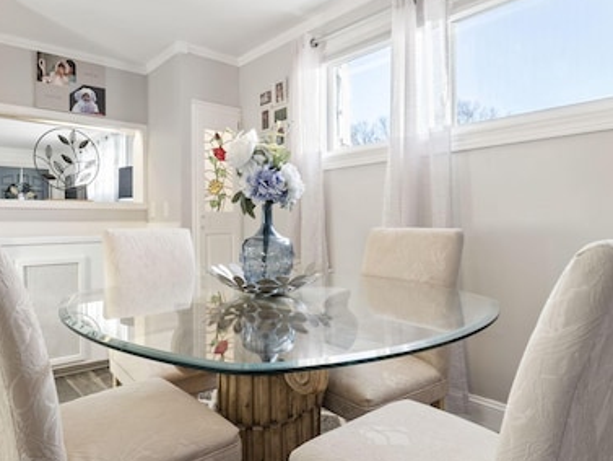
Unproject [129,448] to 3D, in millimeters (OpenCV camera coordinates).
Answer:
(-407, 498, 969)

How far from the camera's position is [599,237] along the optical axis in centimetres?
208

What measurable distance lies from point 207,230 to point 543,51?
243cm

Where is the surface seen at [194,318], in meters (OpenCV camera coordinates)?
(-0.36, 0.28, 1.37)

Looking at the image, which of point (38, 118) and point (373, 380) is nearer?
point (373, 380)

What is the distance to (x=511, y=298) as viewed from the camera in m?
2.33

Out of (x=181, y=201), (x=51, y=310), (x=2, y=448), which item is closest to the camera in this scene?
(x=2, y=448)

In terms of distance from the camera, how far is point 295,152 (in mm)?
3277

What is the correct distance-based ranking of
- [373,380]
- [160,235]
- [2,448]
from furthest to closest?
[160,235], [373,380], [2,448]

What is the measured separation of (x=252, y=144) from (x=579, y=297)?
3.74 feet

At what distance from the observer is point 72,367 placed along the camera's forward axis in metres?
2.96

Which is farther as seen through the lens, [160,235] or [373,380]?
[160,235]

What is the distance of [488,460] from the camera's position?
39.5 inches

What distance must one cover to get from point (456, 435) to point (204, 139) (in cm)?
303

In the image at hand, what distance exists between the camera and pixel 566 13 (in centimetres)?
227

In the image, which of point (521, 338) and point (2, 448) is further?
point (521, 338)

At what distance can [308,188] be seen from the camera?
126 inches

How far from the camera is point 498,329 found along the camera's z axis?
2.37 metres

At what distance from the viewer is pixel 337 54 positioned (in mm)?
3150

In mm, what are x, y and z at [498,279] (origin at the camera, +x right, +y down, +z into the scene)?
(935, 246, 2371)

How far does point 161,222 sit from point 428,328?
290cm

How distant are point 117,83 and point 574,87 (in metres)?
3.23

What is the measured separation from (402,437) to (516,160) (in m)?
1.69
